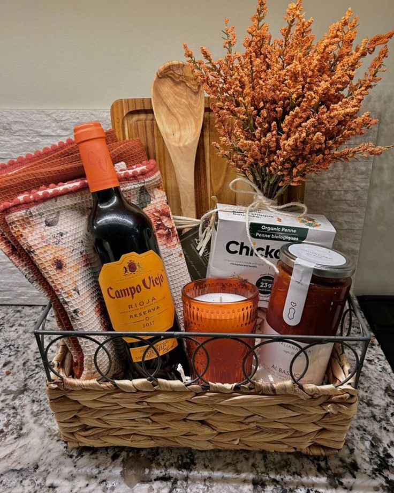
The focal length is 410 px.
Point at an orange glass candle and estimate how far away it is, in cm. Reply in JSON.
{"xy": [219, 319], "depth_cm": 41.3}
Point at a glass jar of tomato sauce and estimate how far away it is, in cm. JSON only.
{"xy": [304, 311], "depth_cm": 40.3}
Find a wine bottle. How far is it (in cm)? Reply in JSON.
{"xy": [129, 263], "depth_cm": 40.7}
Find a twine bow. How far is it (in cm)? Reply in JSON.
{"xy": [247, 210], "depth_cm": 47.1}
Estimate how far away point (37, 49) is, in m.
0.596
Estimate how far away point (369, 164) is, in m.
0.602
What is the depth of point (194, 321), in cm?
42.5
